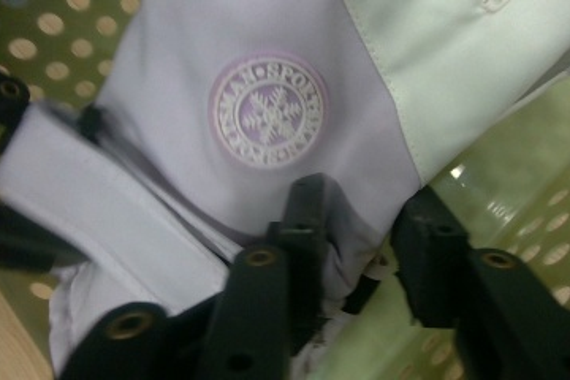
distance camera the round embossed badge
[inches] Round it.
3 inches
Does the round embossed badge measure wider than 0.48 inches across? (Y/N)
Y
